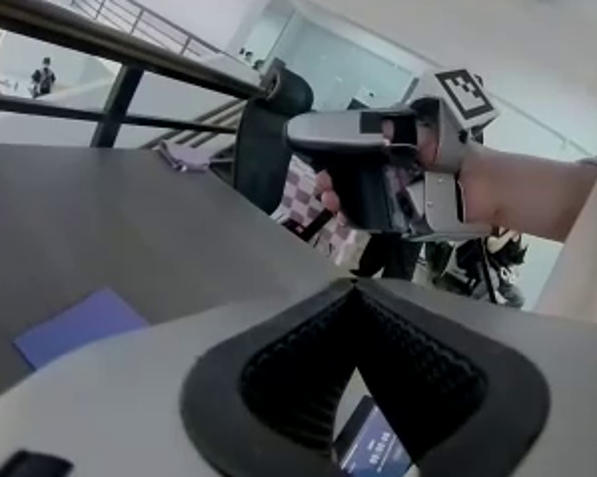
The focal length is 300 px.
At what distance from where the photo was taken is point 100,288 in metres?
0.427

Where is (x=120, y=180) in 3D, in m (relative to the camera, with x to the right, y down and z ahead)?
(-0.406, -0.108, 0.655)

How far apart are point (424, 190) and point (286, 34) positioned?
5092 mm

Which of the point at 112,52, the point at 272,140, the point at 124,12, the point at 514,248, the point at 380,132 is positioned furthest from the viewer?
the point at 124,12

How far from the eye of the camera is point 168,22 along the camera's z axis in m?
3.905

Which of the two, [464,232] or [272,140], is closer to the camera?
[464,232]

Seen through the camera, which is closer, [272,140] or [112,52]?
[112,52]

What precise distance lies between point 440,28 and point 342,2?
1.295 m

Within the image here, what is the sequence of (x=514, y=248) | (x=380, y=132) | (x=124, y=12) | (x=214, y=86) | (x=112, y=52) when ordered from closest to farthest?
(x=380, y=132) < (x=112, y=52) < (x=214, y=86) < (x=514, y=248) < (x=124, y=12)

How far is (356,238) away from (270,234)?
795 mm

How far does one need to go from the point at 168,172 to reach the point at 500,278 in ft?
8.989

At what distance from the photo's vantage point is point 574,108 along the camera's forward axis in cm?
231.6

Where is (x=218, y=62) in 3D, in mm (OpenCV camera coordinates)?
(-868, -1682, 2662)

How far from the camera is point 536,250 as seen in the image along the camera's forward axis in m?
2.913

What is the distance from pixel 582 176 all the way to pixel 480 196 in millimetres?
121

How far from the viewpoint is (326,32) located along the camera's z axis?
3.941m

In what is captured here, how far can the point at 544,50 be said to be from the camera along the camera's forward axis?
87.28 inches

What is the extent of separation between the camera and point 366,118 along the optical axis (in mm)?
221

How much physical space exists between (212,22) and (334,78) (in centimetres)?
209.2

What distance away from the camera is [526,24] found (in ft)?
7.172

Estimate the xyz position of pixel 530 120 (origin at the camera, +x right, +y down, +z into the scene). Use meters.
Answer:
(2.608, -1.167, 2.594)

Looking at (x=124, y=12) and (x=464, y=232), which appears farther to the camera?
(x=124, y=12)

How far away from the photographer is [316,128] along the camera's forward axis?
224mm
